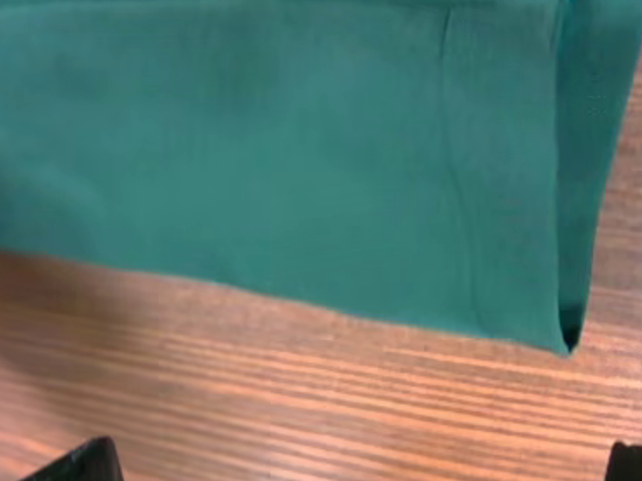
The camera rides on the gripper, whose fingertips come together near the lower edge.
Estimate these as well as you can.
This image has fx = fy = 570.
how far from the green cloth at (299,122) are the gripper tips right now
No need to be exact.
=> approx. 12 cm
